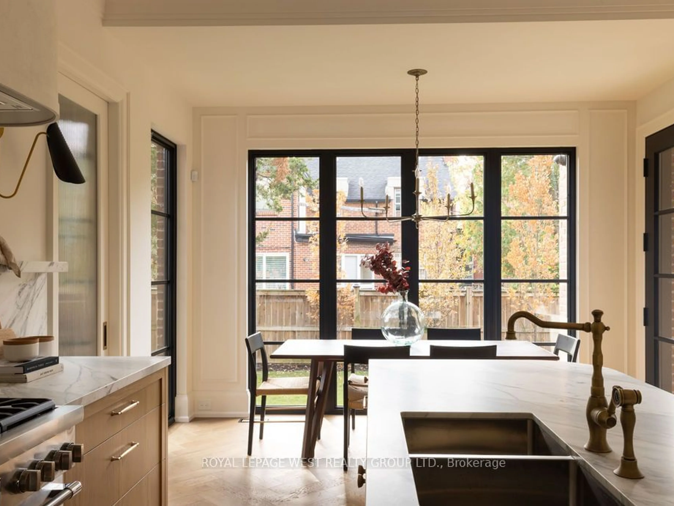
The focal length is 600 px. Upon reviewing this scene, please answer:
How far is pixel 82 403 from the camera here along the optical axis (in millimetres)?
1658

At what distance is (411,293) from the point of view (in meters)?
5.01

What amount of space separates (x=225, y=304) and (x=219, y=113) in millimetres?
1578

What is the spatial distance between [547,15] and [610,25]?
362mm

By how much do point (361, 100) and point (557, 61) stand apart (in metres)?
1.55

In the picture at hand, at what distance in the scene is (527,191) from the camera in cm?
495

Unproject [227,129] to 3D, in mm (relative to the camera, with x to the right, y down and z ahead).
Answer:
(-905, -1022, 5006)

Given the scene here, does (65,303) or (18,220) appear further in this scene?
(65,303)

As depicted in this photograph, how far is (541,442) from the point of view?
1444 mm

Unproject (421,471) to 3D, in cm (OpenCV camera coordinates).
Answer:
(17, 45, 124)

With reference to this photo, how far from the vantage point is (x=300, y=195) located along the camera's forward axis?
5.08 m

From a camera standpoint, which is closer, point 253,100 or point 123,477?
point 123,477

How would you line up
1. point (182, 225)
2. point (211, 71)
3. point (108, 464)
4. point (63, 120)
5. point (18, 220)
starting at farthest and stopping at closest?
point (182, 225) > point (211, 71) > point (63, 120) > point (18, 220) > point (108, 464)

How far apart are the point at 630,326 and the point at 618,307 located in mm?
171

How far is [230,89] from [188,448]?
258 cm

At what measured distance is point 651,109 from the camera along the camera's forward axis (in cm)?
447

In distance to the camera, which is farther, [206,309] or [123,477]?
[206,309]

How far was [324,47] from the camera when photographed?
3.58 metres

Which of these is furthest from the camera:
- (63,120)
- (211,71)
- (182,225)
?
(182,225)

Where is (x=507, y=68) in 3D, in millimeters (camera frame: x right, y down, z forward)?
(1128, -1224, 3954)

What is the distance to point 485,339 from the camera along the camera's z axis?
4.95 metres

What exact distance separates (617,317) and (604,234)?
68 centimetres

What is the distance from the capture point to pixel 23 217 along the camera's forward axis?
8.30ft
